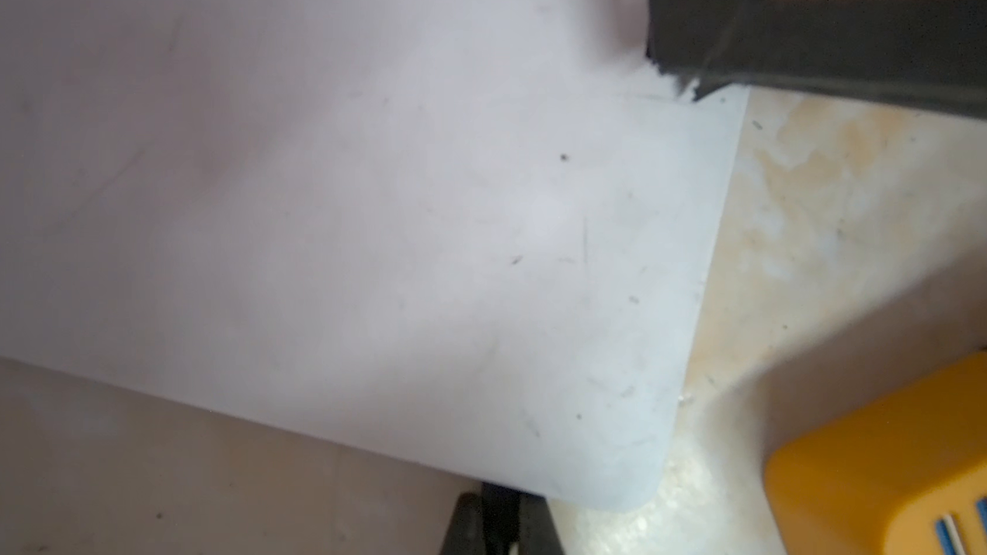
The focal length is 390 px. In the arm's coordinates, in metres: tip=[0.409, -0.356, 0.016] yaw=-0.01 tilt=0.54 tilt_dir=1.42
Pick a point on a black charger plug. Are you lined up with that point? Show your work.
Black charger plug: pixel (499, 515)
Where the gripper would land: (495, 512)
Error right in the picture ≈ 0.001 m
Error up in the picture ≈ 0.002 m
Picture right, in the arm's axes = (cos(yaw), sin(yaw)) = (cos(-0.01), sin(-0.01)) = (1.000, -0.010)
Picture up, in the arm's axes = (-sin(yaw), cos(yaw)) = (0.010, 1.000)
Move = error right × picture right + error up × picture up = 0.001 × (1.000, -0.010) + 0.002 × (0.010, 1.000) = (0.001, 0.002) m
Target = tip + move = (0.409, -0.356) + (0.001, 0.002) = (0.410, -0.354) m
Distance to move = √(0.001² + 0.002²) = 0.002 m
Lined up (within 0.02 m)? 0.002 < 0.02, so yes
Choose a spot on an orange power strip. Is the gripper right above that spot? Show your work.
Orange power strip: pixel (913, 489)
Where the gripper would land: (495, 512)
Error right in the picture ≈ 0.082 m
Error up in the picture ≈ 0.012 m
Picture right, in the arm's axes = (cos(yaw), sin(yaw)) = (cos(-0.01), sin(-0.01)) = (1.000, -0.010)
Picture up, in the arm's axes = (-sin(yaw), cos(yaw)) = (0.010, 1.000)
Move = error right × picture right + error up × picture up = 0.082 × (1.000, -0.010) + 0.012 × (0.010, 1.000) = (0.082, 0.011) m
Target = tip + move = (0.409, -0.356) + (0.082, 0.011) = (0.491, -0.345) m
Distance to move = √(0.082² + 0.011²) = 0.083 m
Lined up (within 0.02 m)? 0.083 ≥ 0.02, so no
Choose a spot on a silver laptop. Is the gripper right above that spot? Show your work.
Silver laptop: pixel (355, 217)
Where the gripper would land: (495, 512)
Error right in the picture ≈ -0.031 m
Error up in the picture ≈ 0.065 m
Picture right, in the arm's axes = (cos(yaw), sin(yaw)) = (cos(-0.01), sin(-0.01)) = (1.000, -0.010)
Picture up, in the arm's axes = (-sin(yaw), cos(yaw)) = (0.010, 1.000)
Move = error right × picture right + error up × picture up = -0.031 × (1.000, -0.010) + 0.065 × (0.010, 1.000) = (-0.030, 0.065) m
Target = tip + move = (0.409, -0.356) + (-0.030, 0.065) = (0.379, -0.291) m
Distance to move = √((-0.030)² + 0.065²) = 0.072 m
Lined up (within 0.02 m)? 0.072 ≥ 0.02, so no
